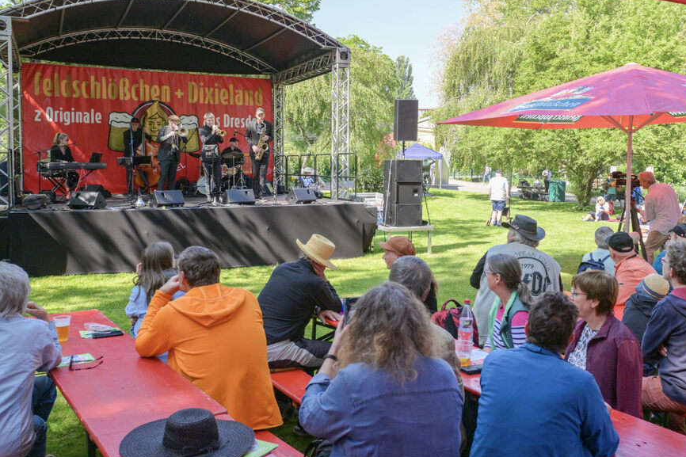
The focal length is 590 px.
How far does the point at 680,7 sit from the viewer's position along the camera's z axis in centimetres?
2054

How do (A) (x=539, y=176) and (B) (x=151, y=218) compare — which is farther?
(A) (x=539, y=176)

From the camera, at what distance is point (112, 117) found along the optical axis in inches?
507

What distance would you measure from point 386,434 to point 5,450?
5.37ft

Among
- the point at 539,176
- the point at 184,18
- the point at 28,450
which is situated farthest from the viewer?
the point at 539,176

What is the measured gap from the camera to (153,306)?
316cm

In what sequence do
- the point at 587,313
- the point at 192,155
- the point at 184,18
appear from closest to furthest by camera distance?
1. the point at 587,313
2. the point at 184,18
3. the point at 192,155

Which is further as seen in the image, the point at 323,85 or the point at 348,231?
the point at 323,85

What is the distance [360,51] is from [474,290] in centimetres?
1736

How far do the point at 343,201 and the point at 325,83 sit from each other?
38.8ft

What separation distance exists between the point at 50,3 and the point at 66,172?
2852mm

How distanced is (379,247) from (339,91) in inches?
122

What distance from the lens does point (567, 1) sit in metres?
26.7

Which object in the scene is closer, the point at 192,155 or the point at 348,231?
the point at 348,231

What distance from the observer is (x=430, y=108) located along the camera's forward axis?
25.7 meters

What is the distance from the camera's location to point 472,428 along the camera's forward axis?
3.17m

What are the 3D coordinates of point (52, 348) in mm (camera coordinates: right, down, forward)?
(-1305, 541, 2682)

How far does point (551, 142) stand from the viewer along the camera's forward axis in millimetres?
18004

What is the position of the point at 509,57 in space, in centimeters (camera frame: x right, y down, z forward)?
(612, -628, 2170)

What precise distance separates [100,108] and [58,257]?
5.41m

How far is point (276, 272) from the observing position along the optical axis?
3915 mm

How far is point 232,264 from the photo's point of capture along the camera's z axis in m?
9.33

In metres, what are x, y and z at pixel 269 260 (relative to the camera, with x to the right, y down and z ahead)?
(-1.18, 0.52, 9.59)
